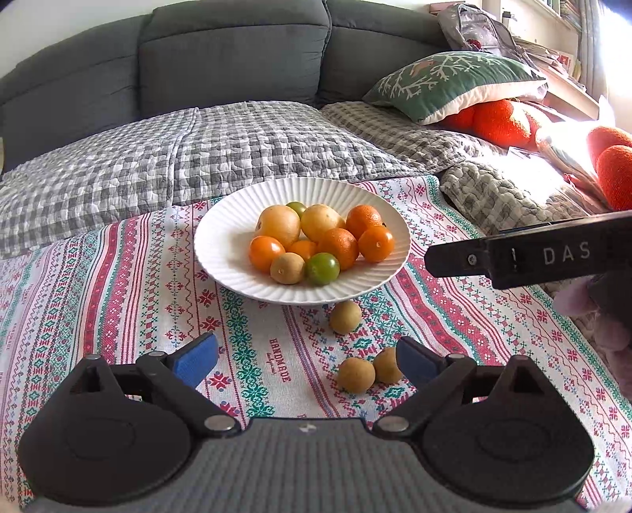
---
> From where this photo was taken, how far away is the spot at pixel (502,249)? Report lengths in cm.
~9.1 centimeters
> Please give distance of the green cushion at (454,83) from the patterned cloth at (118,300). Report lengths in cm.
~65.1 centimeters
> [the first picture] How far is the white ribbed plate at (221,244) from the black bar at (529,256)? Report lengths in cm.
~25.6 centimeters
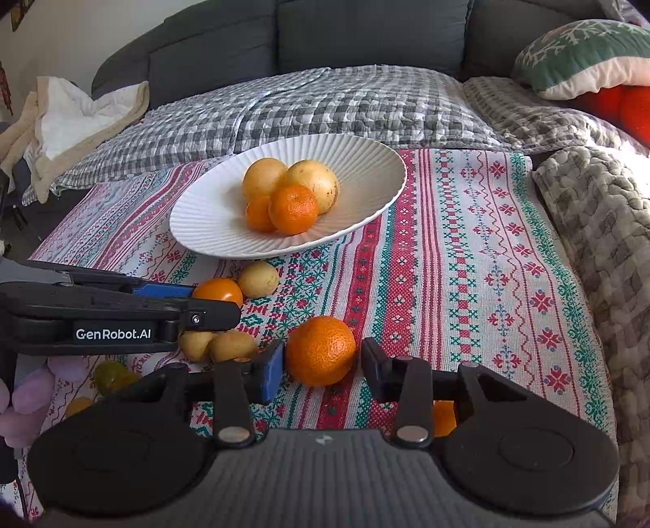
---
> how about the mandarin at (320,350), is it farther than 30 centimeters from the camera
No
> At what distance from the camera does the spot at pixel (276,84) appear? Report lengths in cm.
~61.9 centimeters
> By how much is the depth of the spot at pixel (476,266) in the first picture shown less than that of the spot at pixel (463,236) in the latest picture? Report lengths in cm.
9.5 centimeters
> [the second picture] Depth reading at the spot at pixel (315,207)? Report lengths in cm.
~22.1 centimeters
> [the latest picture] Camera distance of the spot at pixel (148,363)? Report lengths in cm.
~17.6 centimeters
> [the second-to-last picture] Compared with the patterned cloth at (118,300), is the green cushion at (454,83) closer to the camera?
No
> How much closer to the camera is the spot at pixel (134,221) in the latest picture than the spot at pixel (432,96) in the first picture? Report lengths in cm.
13.7 centimeters
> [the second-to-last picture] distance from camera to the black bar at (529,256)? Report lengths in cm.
~8.5 centimeters
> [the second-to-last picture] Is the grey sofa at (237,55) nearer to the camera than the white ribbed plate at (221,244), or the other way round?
The white ribbed plate
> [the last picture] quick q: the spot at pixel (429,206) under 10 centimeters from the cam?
No
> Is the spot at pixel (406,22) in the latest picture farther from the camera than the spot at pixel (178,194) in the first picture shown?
Yes
